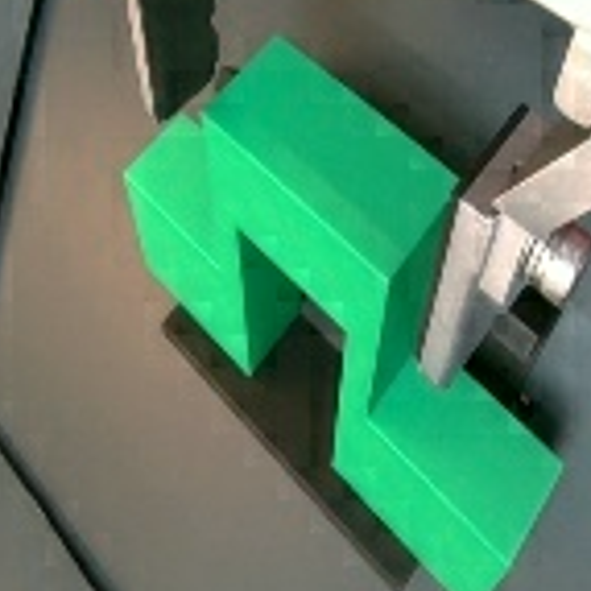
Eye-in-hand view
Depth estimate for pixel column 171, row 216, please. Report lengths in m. 0.224
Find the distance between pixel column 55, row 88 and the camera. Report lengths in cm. 32.9
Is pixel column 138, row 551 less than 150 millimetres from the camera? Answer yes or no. No.
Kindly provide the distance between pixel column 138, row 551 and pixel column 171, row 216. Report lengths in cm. 17.0
